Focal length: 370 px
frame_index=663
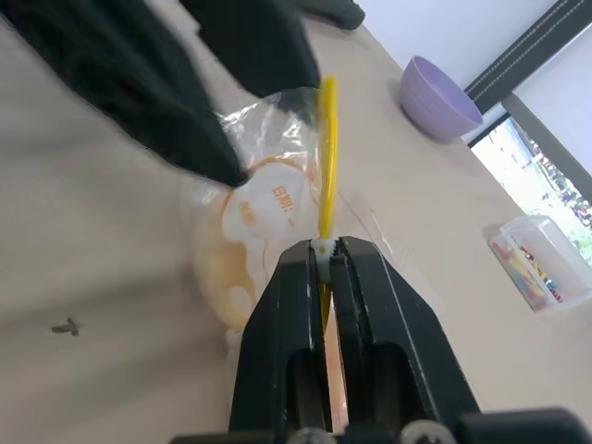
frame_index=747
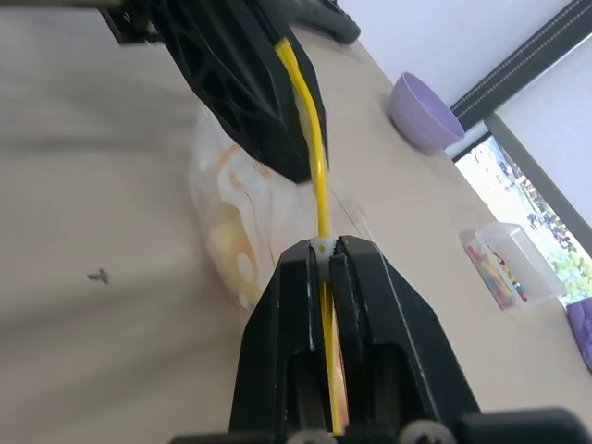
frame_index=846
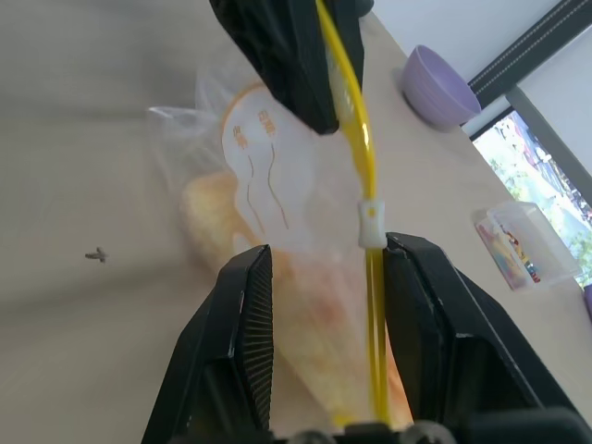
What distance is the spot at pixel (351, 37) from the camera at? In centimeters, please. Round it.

~10 cm

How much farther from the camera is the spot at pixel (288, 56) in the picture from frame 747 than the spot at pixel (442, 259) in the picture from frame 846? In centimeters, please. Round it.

3 cm

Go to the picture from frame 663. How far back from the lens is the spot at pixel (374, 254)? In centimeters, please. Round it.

~8 cm

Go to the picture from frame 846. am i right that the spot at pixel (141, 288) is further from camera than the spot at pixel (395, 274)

yes

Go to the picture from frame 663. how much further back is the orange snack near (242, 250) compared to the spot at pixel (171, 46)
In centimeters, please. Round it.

~7 cm

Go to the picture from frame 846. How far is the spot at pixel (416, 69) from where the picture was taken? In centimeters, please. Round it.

~47 cm

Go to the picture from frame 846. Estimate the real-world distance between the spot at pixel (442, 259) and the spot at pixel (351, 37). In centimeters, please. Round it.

~7 cm

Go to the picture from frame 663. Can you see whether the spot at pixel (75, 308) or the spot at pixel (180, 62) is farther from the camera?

the spot at pixel (75, 308)

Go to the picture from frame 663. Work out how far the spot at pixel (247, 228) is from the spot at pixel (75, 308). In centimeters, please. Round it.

~7 cm

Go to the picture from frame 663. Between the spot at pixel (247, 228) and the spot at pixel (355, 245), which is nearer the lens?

the spot at pixel (355, 245)

